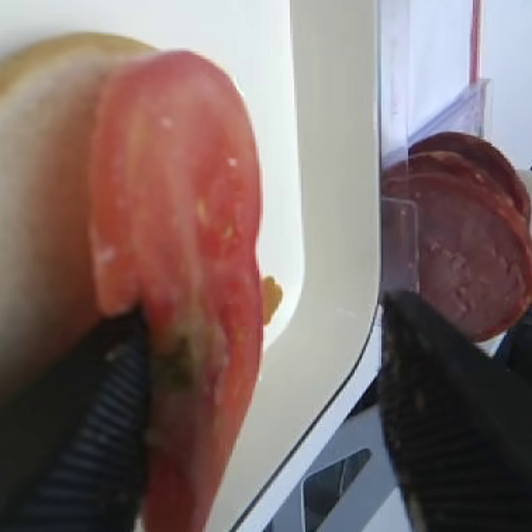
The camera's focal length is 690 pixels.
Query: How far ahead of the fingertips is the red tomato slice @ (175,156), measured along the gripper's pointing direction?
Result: 0.2 inches
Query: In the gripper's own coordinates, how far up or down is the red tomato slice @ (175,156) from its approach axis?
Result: up: 1.3 inches
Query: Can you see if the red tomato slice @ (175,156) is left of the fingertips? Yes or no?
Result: yes
